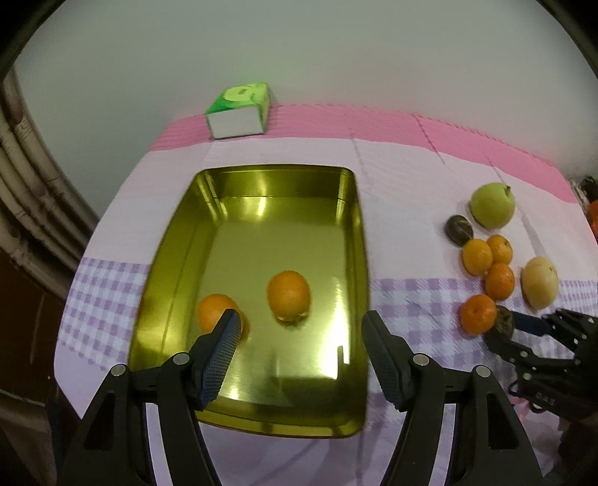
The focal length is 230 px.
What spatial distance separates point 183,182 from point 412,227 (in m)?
0.32

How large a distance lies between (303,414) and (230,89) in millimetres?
519

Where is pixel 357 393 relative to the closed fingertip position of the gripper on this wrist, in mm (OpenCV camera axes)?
(42, 69, 12)

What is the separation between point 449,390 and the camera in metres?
0.06

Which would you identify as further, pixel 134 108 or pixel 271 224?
pixel 134 108

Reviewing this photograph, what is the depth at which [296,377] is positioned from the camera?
0.543 ft

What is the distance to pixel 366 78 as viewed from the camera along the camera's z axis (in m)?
0.35

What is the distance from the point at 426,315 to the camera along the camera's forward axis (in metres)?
0.18

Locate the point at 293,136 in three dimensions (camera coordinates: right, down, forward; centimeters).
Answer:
(-1.0, -19.2, 34.5)

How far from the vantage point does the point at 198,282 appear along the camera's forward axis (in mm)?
211

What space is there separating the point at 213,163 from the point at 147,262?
0.18m

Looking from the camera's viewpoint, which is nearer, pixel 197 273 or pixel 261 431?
pixel 261 431

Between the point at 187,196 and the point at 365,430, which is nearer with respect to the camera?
the point at 365,430

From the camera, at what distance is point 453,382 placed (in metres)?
0.06

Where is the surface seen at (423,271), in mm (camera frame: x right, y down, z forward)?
(125, 19, 209)

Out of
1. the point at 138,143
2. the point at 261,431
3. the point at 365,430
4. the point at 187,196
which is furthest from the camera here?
the point at 138,143

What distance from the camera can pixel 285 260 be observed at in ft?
0.73

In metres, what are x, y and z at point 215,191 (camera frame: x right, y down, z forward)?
(-0.102, -0.074, 0.258)

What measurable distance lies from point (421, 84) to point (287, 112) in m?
0.29

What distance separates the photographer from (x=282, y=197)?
0.27m

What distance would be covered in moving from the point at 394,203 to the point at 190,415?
277mm

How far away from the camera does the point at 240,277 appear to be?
0.700 feet

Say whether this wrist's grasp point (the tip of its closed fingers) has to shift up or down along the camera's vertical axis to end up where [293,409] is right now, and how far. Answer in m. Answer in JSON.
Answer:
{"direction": "down", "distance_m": 0.089}

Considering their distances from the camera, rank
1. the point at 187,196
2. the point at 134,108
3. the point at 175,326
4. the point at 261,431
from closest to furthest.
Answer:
1. the point at 261,431
2. the point at 175,326
3. the point at 187,196
4. the point at 134,108

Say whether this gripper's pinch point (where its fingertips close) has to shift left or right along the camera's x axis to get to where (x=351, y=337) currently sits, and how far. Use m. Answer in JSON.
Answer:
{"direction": "right", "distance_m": 0.044}

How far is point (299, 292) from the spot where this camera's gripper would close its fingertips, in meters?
0.04

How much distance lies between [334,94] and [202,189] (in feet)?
1.13
